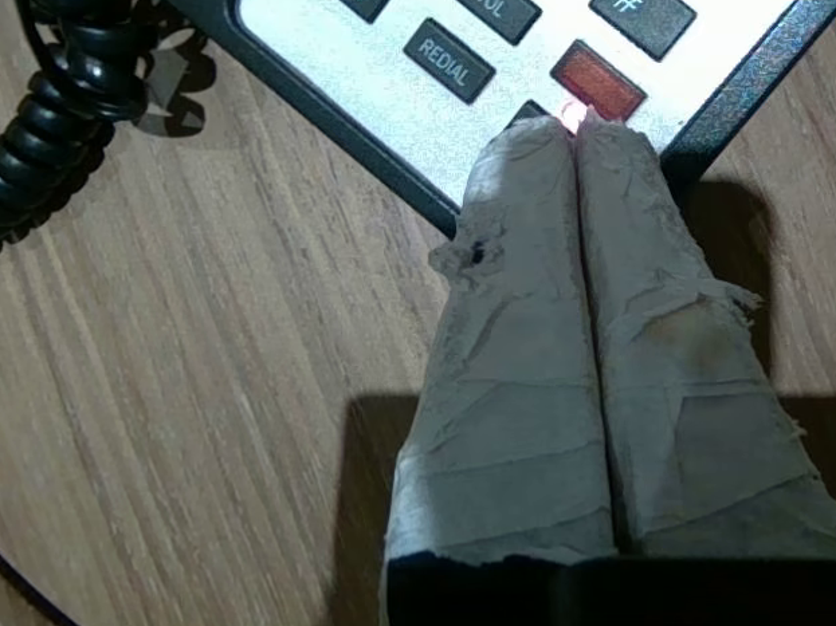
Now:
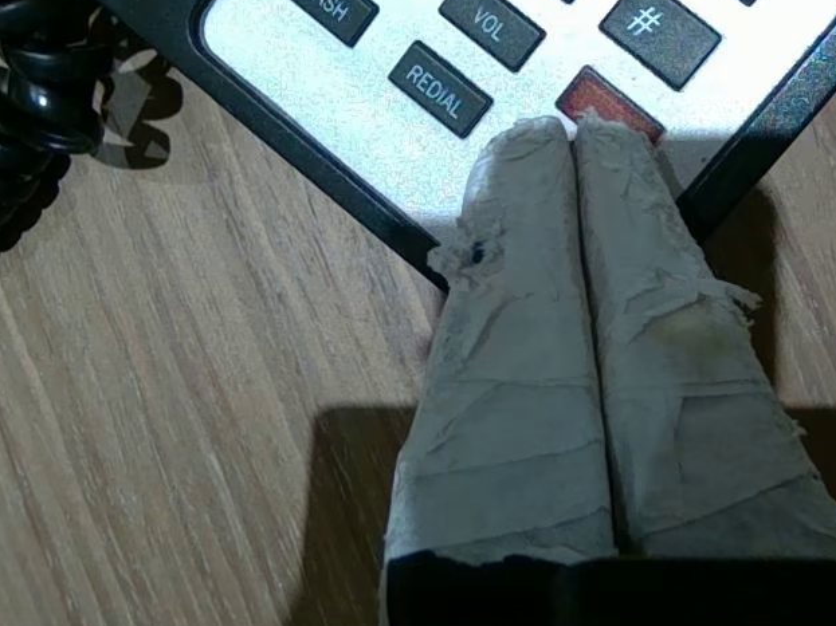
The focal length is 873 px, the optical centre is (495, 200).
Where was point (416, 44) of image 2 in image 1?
[428, 21]
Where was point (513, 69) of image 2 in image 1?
[513, 42]
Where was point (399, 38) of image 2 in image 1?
[413, 15]
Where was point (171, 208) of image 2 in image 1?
[205, 172]
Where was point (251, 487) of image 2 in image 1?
[278, 423]
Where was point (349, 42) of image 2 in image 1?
[369, 19]
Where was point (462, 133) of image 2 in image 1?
[468, 99]
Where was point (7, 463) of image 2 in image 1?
[58, 402]
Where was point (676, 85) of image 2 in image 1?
[657, 56]
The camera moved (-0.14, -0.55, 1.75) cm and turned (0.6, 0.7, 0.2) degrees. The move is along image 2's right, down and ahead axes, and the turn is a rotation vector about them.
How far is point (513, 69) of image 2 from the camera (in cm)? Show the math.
Same point in image 1: (513, 42)
Lens distortion: small
Without the rotation = (513, 42) rotated by (-0.6, -0.7, -0.2) degrees = (502, 51)
Shift in y = 51 - 69 = -18 px
Pixels from centre = 51 - 200 = -149 px
Depth = (focal length * move down - pixels from centre * move ahead) / shift = (873 * (-0.55) - (-149) * 1.75) / (-18) = (-480.15 - (-260.75)) / (-18) = -219.4 / (-18) = 12.2 cm
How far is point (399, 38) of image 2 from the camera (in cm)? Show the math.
Same point in image 1: (413, 15)
Lens distortion: small
Without the rotation = (413, 15) rotated by (-0.6, -0.7, -0.2) degrees = (402, 25)
Shift in y = 25 - 38 = -13 px
Pixels from centre = 25 - 200 = -175 px
Depth = (focal length * move down - pixels from centre * move ahead) / shift = (873 * (-0.55) - (-175) * 1.75) / (-13) = (-480.15 - (-306.25)) / (-13) = -173.9 / (-13) = 13.4 cm
